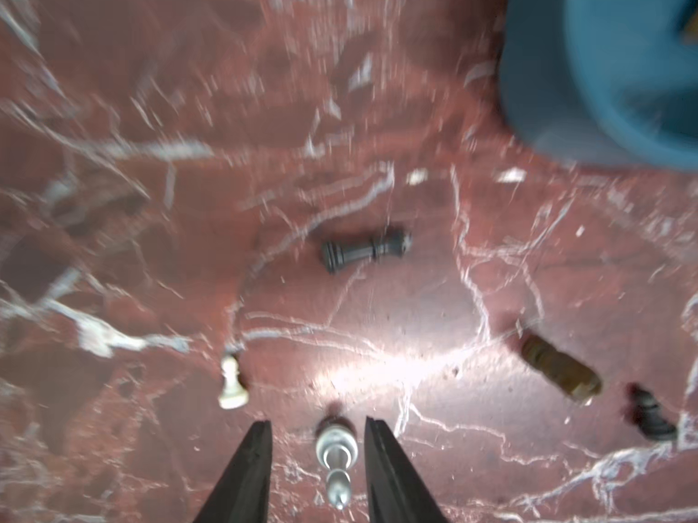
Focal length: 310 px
The range from the camera to the white pawn is 17.4 centimetres.
The off-center distance of the white pawn from the gripper centerline is 4.8 centimetres to the left.
